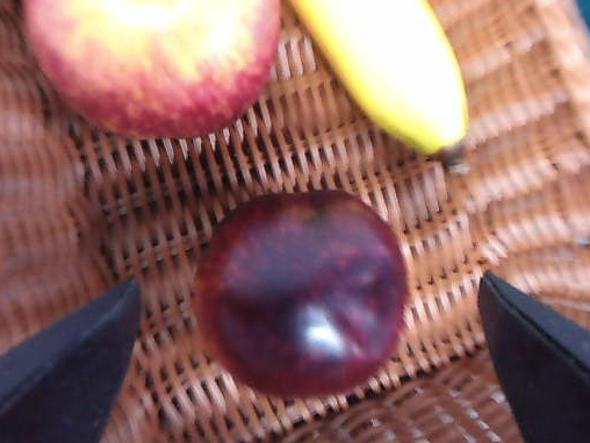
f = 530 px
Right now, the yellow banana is 9.1 cm from the gripper tips.
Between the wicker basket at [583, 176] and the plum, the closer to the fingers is the plum.
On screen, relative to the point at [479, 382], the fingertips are higher.
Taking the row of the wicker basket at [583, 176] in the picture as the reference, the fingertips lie below it.
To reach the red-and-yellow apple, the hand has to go left.
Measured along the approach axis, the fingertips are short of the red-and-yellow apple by 3.1 cm.
